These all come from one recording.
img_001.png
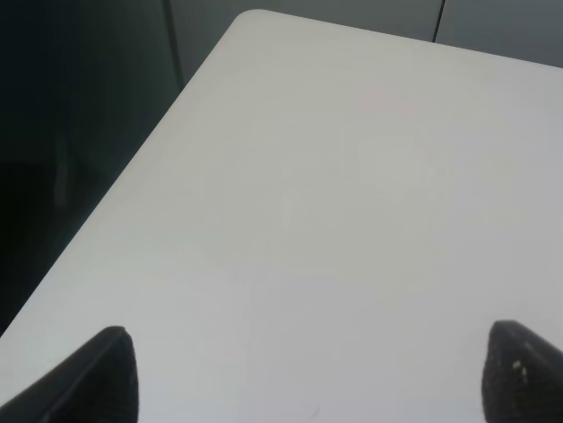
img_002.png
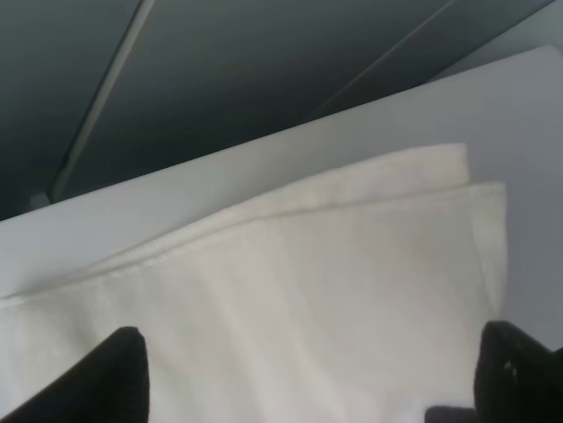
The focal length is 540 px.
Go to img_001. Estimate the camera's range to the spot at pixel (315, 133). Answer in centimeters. 55.4 centimetres.
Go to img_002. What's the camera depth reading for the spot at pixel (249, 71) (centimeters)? 64.3 centimetres.
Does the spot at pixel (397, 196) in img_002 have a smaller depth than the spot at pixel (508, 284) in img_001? Nope.
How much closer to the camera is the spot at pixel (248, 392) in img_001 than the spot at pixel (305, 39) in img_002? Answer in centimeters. 23.8 centimetres.
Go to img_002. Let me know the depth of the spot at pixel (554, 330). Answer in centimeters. 59.2 centimetres.
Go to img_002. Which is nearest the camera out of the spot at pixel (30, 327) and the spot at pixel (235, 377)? The spot at pixel (30, 327).
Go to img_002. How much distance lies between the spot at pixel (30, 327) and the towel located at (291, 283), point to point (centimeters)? 19.0 centimetres.
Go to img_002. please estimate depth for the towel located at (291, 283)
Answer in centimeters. 43.4 centimetres.
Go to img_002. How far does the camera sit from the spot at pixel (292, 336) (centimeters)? 42.2 centimetres.
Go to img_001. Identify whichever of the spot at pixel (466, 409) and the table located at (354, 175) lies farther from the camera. The table located at (354, 175).
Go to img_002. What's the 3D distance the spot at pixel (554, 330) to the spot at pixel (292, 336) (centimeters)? 33.3 centimetres.
